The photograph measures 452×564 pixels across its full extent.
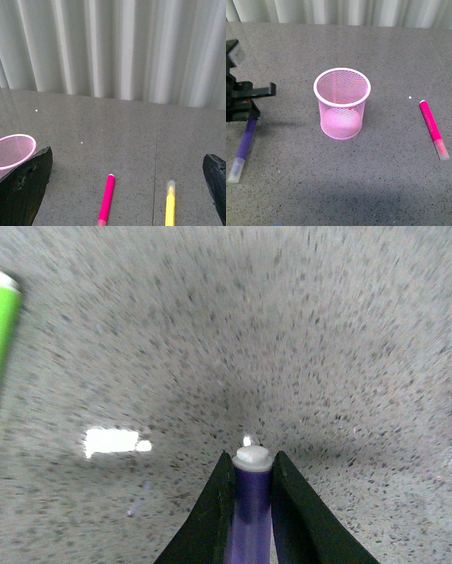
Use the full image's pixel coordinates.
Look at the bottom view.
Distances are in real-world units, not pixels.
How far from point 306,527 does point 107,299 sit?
11.8 cm

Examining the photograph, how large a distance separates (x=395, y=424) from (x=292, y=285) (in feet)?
0.297

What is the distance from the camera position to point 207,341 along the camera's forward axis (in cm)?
13.1

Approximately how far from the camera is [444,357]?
0.153m

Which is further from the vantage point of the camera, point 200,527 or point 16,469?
point 16,469

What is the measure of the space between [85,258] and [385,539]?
0.201 metres

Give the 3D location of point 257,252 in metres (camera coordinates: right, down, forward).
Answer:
(0.016, -0.070, 0.135)

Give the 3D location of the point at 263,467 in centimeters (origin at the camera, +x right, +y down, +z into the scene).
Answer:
(1.2, 2.2, 9.0)

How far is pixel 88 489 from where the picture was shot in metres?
0.123

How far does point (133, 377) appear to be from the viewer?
0.413 feet

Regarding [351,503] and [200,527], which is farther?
[351,503]

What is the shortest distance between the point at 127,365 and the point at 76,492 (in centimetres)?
6.0

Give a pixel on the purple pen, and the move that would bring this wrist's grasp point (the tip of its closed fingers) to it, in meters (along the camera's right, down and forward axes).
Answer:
(251, 511), offset (-0.001, 0.013, -0.015)

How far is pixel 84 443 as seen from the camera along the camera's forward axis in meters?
0.123

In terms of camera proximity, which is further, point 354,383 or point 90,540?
point 354,383

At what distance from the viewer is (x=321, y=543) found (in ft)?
0.198

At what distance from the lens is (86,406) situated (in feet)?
0.402

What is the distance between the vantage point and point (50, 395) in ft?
0.394
